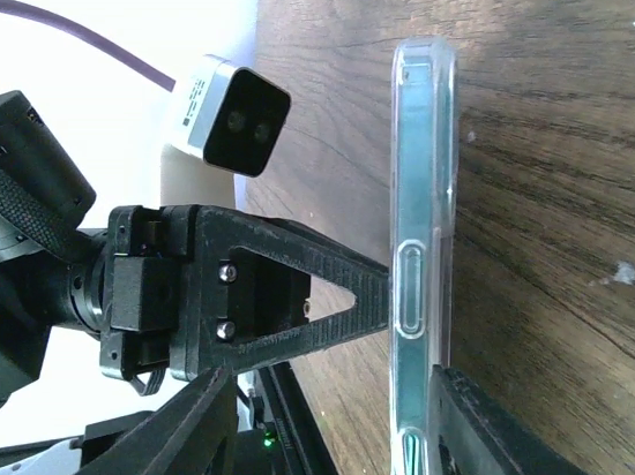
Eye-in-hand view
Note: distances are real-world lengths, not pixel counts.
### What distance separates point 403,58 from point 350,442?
Close to 22.4 centimeters.

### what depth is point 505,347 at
The depth is 14.1 centimeters.

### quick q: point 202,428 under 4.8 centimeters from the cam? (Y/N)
N

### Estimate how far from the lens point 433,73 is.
9.8 centimeters or so.

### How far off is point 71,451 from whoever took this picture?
It's roughly 32.5 centimeters from the lens.

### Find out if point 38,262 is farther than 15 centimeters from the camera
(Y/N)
Y

